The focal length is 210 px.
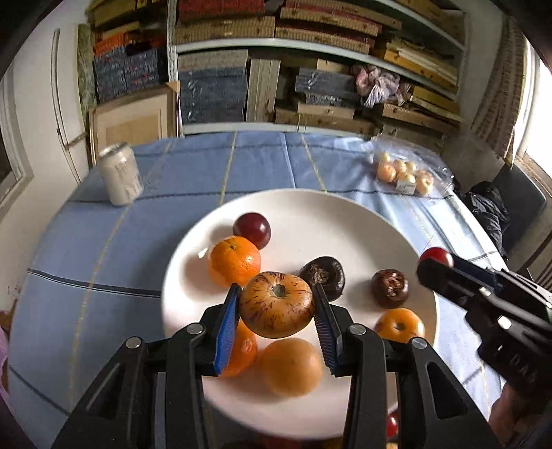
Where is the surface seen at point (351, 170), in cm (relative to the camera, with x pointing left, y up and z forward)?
(-14.5, 12.6, 38.6)

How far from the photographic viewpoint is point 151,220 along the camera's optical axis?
25.7cm

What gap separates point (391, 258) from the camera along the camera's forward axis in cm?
22.0

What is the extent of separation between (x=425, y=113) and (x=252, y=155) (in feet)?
4.28

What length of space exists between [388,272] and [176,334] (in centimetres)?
19.2

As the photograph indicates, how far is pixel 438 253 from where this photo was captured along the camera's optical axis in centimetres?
11.3

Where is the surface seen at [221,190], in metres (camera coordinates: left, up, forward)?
(0.085, 0.067, 0.311)

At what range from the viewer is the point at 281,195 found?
0.844ft

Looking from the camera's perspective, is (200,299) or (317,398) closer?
(317,398)

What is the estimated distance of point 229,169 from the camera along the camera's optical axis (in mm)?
357

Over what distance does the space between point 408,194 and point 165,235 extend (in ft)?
1.38

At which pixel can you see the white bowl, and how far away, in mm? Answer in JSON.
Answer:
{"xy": [362, 221], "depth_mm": 248}

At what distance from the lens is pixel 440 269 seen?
3.80 inches

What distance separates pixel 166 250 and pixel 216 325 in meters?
0.18

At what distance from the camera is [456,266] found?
0.11 metres

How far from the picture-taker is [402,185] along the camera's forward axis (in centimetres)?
34.3

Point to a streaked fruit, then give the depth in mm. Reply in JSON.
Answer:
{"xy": [277, 304], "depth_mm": 99}

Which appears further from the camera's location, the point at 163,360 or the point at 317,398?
the point at 317,398

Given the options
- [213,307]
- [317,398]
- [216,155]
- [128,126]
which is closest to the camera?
[213,307]
